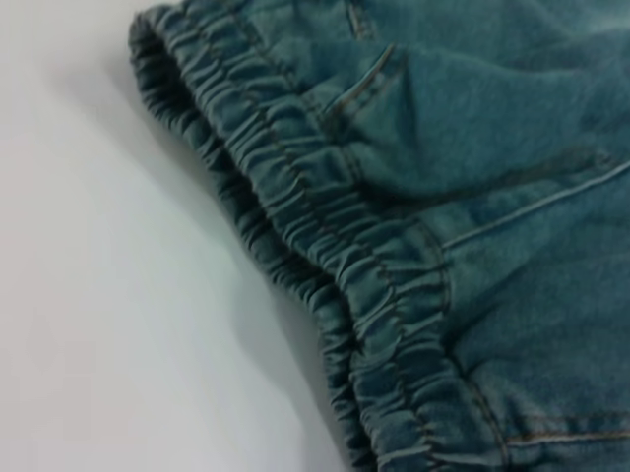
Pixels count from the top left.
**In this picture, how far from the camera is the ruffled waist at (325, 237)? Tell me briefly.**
The estimated depth of the ruffled waist at (325, 237) from the camera is 23 cm.

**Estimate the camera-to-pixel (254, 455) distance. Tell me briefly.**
Along the camera's viewing axis, pixel (254, 455) is 20 cm out.

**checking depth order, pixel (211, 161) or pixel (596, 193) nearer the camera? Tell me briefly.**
Weighing pixel (211, 161) against pixel (596, 193) for camera distance, the nearer is pixel (211, 161).

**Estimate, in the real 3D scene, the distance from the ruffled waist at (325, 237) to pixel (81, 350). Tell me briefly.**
The real-world distance between the ruffled waist at (325, 237) and pixel (81, 350) is approximately 9 cm.

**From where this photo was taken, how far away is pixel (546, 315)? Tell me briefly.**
Pixel (546, 315) lies at roughly 23 cm from the camera.

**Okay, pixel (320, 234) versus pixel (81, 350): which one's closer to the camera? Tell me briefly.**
Looking at pixel (320, 234) and pixel (81, 350), the camera sits closer to pixel (81, 350).

